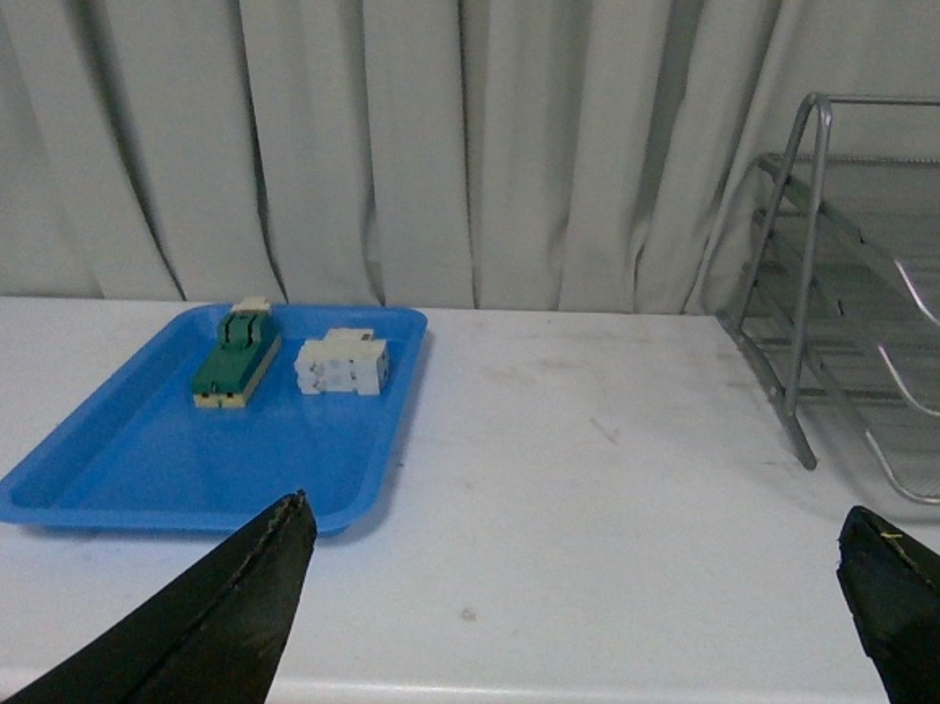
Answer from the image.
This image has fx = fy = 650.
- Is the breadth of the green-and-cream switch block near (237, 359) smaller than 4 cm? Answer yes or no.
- no
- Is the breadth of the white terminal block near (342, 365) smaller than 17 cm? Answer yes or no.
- yes
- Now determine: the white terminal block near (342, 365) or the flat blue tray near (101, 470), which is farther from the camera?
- the white terminal block
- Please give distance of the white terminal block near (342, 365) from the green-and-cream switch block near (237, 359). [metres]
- 0.10 m
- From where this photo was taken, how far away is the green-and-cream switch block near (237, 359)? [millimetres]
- 605 mm
